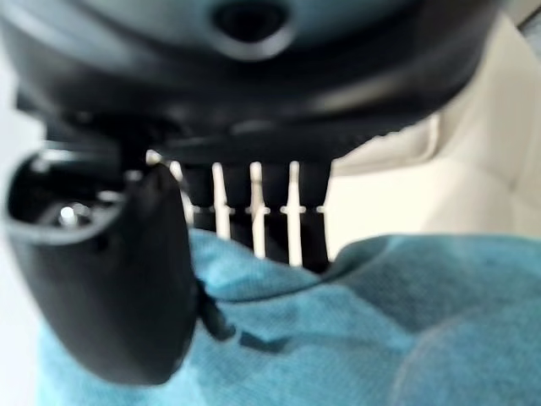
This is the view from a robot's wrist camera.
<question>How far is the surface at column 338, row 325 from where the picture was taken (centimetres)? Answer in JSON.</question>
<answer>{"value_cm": 9.1}</answer>
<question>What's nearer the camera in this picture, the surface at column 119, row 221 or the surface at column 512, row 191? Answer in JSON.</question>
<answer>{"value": "surface at column 119, row 221"}</answer>
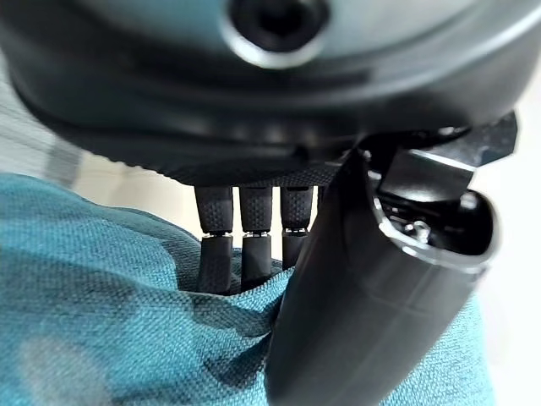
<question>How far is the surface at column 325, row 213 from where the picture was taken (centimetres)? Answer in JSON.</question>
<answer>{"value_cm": 7.2}</answer>
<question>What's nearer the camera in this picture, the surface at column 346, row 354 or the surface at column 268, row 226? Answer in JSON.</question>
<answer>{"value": "surface at column 346, row 354"}</answer>
